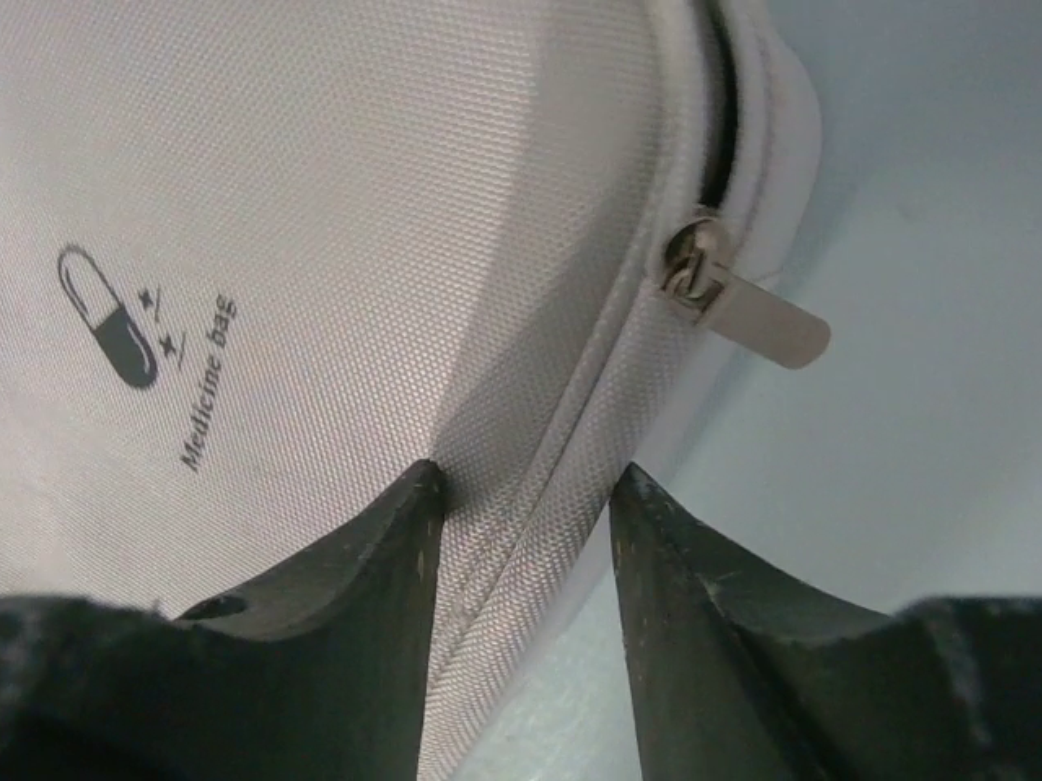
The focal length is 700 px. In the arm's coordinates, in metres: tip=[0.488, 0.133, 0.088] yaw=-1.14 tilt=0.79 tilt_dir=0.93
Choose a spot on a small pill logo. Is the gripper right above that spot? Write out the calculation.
Small pill logo: pixel (88, 288)
Where the gripper would land: (525, 474)
Error right in the image ~ -0.119 m
Error up in the image ~ 0.037 m
Image right, in the arm's axes = (cos(yaw), sin(yaw)) = (cos(-1.14), sin(-1.14)) = (0.418, -0.909)
Image up, in the arm's axes = (-sin(yaw), cos(yaw)) = (0.909, 0.418)
Move = error right * image right + error up * image up = -0.119 * (0.418, -0.909) + 0.037 * (0.909, 0.418) = (-0.016, 0.124) m
Target = tip + move = (0.488, 0.133) + (-0.016, 0.124) = (0.472, 0.257) m
Length of the move = sqrt((-0.016)**2 + 0.124**2) = 0.125 m
Lined up (within 0.02 m)? 0.125 >= 0.02, so no
